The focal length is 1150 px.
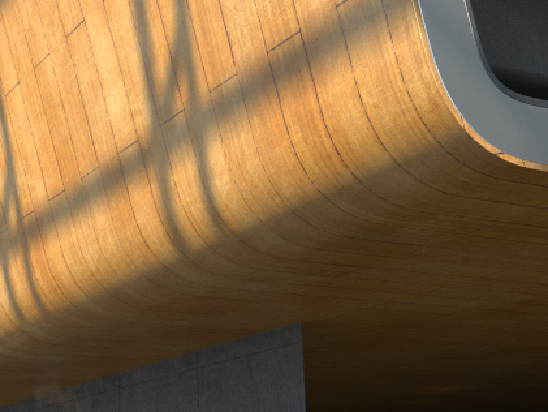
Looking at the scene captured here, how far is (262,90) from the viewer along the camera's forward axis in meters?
5.96

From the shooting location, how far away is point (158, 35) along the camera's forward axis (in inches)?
263

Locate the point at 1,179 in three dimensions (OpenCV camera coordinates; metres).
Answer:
(-2.09, -0.21, 8.80)

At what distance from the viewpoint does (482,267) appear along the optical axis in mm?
7184

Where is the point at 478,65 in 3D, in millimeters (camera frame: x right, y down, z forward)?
(862, -580, 5163)

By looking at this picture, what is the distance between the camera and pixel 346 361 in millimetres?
11259

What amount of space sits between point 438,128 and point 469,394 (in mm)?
10612

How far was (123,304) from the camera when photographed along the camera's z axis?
26.3 feet

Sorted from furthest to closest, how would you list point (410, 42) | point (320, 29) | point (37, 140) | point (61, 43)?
point (37, 140) > point (61, 43) > point (320, 29) > point (410, 42)

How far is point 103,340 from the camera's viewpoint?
30.6 feet

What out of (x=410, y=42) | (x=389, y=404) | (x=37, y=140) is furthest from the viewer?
(x=389, y=404)

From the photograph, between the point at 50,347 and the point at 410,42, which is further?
the point at 50,347

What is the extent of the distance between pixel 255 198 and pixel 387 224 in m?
0.71

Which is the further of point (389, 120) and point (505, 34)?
point (505, 34)

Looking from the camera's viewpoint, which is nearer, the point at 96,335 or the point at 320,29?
the point at 320,29

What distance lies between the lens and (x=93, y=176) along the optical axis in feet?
24.8

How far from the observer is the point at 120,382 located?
11349mm

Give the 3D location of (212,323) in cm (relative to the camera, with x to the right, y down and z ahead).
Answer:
(-46, 89, 875)

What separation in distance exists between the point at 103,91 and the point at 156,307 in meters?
1.58

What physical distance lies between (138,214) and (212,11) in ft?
4.93

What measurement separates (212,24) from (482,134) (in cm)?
179

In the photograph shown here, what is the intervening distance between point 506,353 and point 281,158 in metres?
5.99

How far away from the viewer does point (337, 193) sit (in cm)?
580
